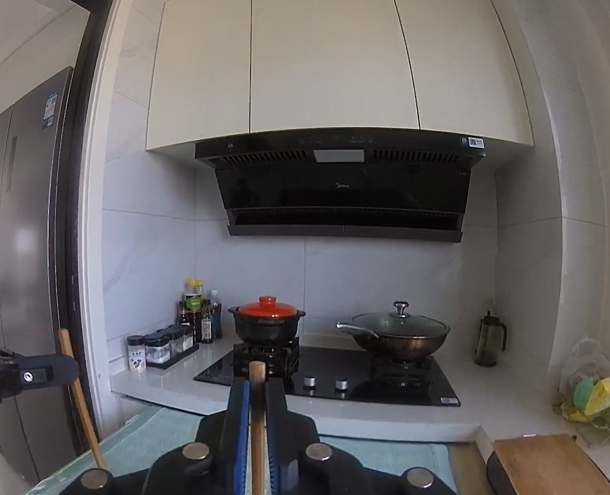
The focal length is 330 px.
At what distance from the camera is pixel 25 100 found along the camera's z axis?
84.3 centimetres

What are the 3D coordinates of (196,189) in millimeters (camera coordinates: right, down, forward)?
(-461, -265, 1366)

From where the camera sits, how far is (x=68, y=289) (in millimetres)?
737

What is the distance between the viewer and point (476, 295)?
1.158 m

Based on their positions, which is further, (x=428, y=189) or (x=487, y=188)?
(x=487, y=188)

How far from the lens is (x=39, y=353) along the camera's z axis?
0.792m

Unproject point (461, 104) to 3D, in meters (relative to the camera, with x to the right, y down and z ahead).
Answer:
(0.469, -0.434, 0.828)

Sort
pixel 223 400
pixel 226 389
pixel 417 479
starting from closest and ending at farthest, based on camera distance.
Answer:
pixel 417 479
pixel 223 400
pixel 226 389

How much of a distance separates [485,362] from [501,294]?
256mm

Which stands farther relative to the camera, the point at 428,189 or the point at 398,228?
the point at 398,228

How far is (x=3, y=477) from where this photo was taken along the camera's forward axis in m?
0.820

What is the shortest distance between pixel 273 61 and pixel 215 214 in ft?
2.256

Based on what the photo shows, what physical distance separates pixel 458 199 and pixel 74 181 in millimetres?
1187

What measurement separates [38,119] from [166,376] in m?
1.012

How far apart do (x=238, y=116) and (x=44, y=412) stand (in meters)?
1.233

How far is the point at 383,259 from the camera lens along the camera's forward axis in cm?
123.0

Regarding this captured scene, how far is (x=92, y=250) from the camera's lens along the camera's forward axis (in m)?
0.756

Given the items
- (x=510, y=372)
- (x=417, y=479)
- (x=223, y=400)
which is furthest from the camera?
(x=510, y=372)

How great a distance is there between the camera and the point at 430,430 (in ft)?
2.071

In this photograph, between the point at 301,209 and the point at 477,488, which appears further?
the point at 301,209

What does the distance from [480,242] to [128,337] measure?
50.77 inches

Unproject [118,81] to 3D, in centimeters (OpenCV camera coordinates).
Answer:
(-55.2, -55.6, 82.5)

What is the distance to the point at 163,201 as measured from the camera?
1.116 meters
